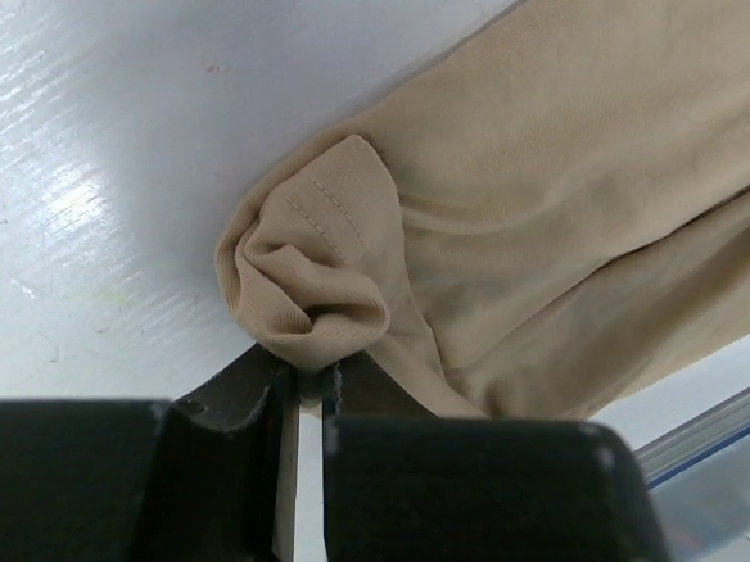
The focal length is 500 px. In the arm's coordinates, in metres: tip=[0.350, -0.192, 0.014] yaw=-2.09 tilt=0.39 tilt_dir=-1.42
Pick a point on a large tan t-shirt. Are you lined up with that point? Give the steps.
Large tan t-shirt: pixel (524, 229)
Going straight down, the gripper lands at: (315, 308)
Offset right in the picture ≈ 0.066 m
Offset up in the picture ≈ 0.018 m
Picture right, in the arm's axes = (cos(yaw), sin(yaw)) = (cos(-2.09), sin(-2.09)) = (-0.496, -0.868)
Picture up, in the arm's axes = (-sin(yaw), cos(yaw)) = (0.868, -0.496)
Move = offset right × picture right + offset up × picture up = 0.066 × (-0.496, -0.868) + 0.018 × (0.868, -0.496) = (-0.017, -0.066) m
Goal = tip + move = (0.350, -0.192) + (-0.017, -0.066) = (0.333, -0.258) m
Distance to move = √((-0.017)² + (-0.066)²) = 0.068 m
Lined up (within 0.02 m)? 0.068 ≥ 0.02, so no
